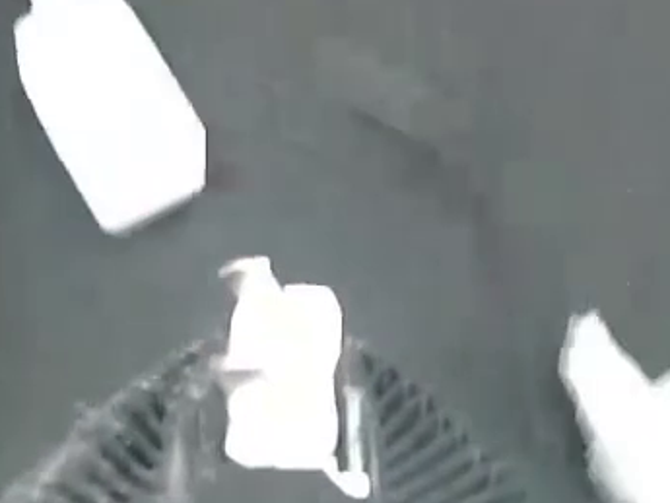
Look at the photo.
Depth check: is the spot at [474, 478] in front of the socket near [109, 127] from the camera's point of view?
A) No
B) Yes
B
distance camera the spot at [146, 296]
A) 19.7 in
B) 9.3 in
B
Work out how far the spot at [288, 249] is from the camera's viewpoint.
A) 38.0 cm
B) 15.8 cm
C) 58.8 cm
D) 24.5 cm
D
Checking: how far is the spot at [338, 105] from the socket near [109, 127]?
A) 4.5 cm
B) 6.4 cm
B
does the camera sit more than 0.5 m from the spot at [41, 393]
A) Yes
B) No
B
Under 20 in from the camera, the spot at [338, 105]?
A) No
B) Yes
B
